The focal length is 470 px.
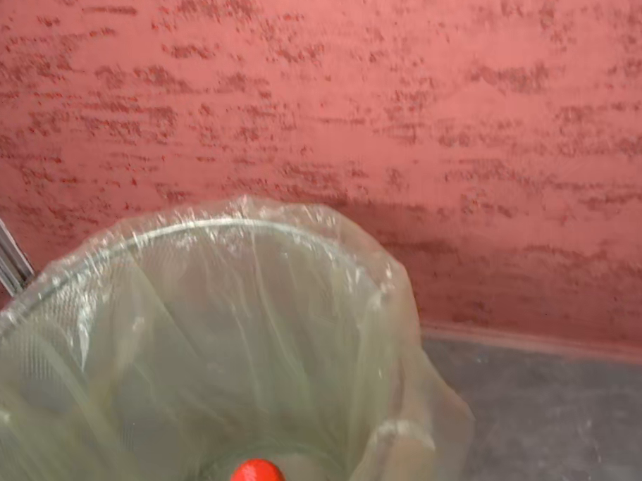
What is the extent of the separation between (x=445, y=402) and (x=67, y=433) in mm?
280

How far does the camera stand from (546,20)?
1.247 ft

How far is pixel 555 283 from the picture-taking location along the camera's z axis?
542mm

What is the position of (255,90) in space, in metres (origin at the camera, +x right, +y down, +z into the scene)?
(-0.066, -0.143, 0.490)

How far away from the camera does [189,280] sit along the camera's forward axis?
0.392m

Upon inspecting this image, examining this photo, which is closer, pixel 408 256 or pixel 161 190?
pixel 408 256

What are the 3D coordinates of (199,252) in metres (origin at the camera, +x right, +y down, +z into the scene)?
(-0.096, 0.009, 0.380)

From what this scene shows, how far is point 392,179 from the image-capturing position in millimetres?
511

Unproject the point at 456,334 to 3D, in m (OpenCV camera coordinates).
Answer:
(0.177, 0.116, 0.614)

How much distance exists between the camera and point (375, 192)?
1.738ft

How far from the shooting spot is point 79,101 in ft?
1.857

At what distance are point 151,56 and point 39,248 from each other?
17.21 inches

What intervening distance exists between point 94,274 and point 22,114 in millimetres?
368

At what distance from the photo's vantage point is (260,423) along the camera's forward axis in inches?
19.47

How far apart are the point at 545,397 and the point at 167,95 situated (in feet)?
1.736

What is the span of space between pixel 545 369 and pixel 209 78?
492mm

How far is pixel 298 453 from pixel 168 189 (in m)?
0.343

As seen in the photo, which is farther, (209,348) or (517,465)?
(517,465)

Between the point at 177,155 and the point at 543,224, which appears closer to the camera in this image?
the point at 543,224

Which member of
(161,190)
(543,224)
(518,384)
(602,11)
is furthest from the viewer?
(161,190)

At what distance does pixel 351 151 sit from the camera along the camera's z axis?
0.505 meters

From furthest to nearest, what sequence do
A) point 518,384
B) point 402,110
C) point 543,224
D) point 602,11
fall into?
point 518,384, point 543,224, point 402,110, point 602,11

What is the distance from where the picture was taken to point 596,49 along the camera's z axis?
0.383 meters
